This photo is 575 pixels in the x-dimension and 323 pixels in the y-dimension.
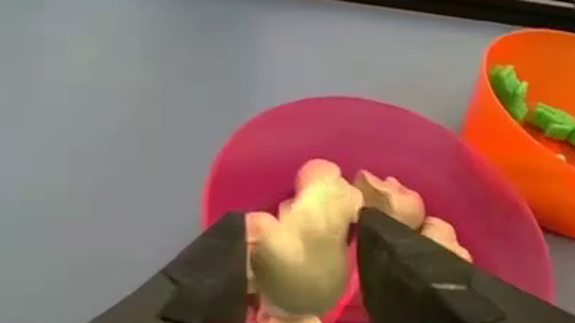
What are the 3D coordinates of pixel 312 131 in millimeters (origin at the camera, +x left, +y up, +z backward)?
(-11, 14, -220)

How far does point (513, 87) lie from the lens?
0.26 m

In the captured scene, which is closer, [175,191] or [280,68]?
[175,191]

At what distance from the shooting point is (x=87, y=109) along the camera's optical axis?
0.755ft

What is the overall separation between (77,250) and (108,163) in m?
0.04

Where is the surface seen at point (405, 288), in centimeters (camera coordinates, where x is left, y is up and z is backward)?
(-1.9, -2.1, -8.0)

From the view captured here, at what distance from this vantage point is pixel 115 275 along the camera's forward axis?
0.18m

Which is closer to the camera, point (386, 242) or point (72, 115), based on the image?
point (386, 242)

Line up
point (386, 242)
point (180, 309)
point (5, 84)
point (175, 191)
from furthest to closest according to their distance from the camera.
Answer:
1. point (5, 84)
2. point (175, 191)
3. point (386, 242)
4. point (180, 309)

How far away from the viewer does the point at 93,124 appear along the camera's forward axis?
22.5cm

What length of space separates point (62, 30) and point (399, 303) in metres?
0.26

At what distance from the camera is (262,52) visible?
29.0 centimetres

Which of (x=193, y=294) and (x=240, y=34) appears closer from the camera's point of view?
(x=193, y=294)

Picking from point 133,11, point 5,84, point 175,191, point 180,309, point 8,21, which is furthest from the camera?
point 133,11

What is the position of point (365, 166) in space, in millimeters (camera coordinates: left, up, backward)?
(-36, -2, -231)

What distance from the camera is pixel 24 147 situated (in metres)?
0.21

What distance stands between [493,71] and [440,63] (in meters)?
0.06

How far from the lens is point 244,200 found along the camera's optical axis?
196mm

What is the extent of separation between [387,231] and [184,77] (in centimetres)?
19.4

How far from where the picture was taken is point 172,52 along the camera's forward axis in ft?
0.90

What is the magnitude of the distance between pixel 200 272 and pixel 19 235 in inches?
5.47

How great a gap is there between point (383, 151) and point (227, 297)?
0.547 ft

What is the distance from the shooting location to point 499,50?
26.1 centimetres
